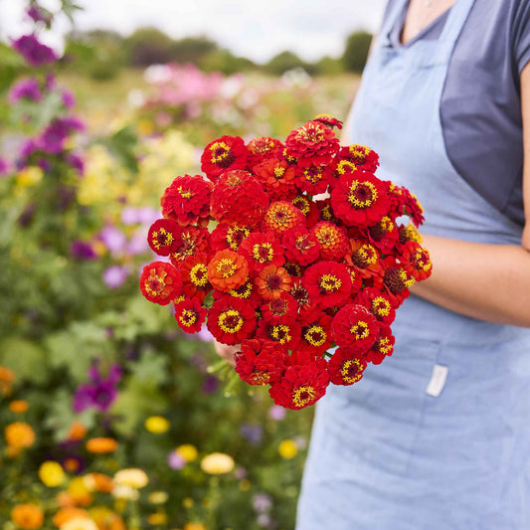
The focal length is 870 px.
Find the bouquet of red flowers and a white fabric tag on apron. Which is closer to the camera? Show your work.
Bouquet of red flowers: at (289, 258), depth ≈ 78.4 cm
White fabric tag on apron: at (437, 380), depth ≈ 101.2 cm
Compare the depths: 78.4 < 101.2
Closer to the camera: bouquet of red flowers
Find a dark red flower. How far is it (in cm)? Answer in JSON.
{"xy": [300, 382], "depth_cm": 76.6}
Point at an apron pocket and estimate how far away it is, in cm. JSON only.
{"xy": [386, 406], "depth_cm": 104.4}
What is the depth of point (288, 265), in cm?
80.2
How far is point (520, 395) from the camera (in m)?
1.037
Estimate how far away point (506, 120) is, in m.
0.912
